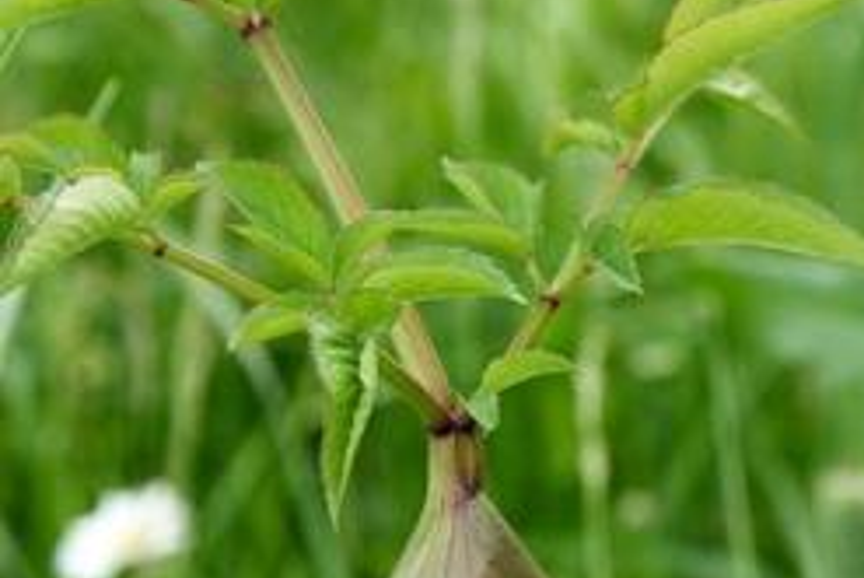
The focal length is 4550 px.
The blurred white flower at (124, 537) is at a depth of 1.12 m.
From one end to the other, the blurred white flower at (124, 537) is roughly 0.04 m.
